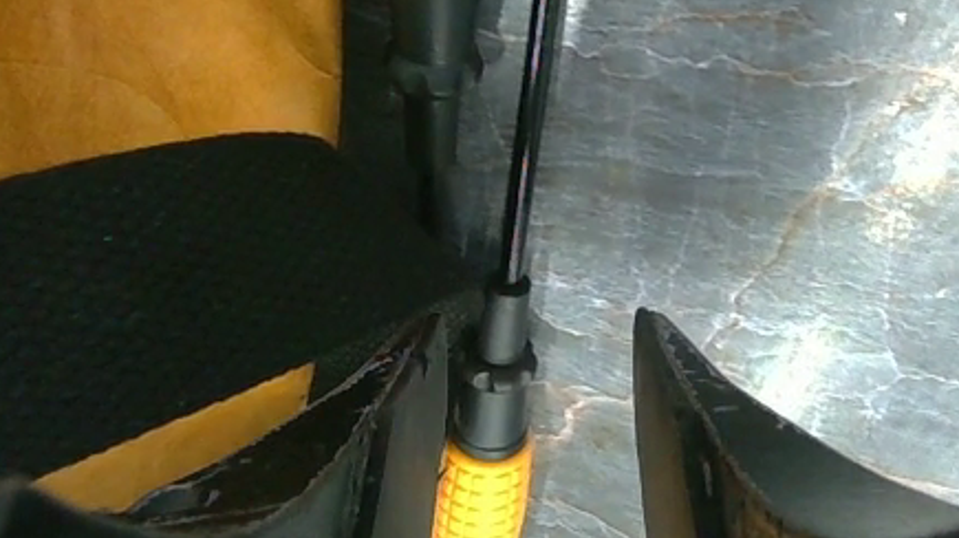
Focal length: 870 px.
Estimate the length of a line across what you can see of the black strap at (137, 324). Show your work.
Actual size ~ 3.2 cm
Edge pixels: (101, 159), (159, 422)
Apparent size = sqrt((159 - 101)**2 + (422 - 159)**2) = 269 px
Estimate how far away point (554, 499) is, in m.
0.214
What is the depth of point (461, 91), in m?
0.137
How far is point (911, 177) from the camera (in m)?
0.137
